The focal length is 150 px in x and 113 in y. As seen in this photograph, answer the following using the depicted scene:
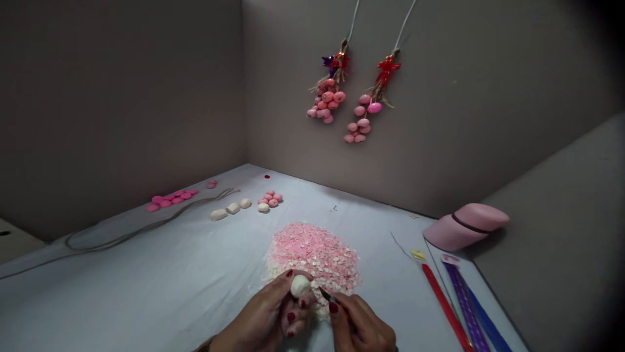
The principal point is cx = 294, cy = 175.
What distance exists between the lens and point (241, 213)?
1.341 ft

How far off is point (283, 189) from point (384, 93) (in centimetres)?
44.0

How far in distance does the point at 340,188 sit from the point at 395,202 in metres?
0.190

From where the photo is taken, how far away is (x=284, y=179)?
0.604 m

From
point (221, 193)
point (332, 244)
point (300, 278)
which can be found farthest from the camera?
point (221, 193)

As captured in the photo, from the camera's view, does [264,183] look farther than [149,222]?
Yes

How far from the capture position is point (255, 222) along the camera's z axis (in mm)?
388

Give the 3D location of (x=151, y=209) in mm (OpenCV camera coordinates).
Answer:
(-356, 112, 380)

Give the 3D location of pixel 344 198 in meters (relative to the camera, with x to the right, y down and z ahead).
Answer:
(0.180, 0.104, 0.544)

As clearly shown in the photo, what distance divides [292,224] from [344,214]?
0.172m

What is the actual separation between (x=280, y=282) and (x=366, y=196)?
1.508ft

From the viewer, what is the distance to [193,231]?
341 millimetres

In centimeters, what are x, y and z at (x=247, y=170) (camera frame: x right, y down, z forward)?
(-19.5, -3.4, 64.4)

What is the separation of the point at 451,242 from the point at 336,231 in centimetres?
27.4

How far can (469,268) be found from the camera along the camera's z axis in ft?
1.151

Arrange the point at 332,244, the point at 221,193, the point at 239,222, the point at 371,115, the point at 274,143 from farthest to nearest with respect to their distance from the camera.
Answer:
the point at 274,143 → the point at 221,193 → the point at 371,115 → the point at 239,222 → the point at 332,244

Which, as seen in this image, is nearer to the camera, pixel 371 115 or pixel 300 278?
pixel 300 278

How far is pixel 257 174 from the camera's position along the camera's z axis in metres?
0.615

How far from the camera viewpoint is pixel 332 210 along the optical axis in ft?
1.547

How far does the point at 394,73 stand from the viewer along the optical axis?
1.091ft

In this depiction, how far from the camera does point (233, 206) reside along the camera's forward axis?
0.404m

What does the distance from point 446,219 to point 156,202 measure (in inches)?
29.55

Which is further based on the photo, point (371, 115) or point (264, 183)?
point (264, 183)
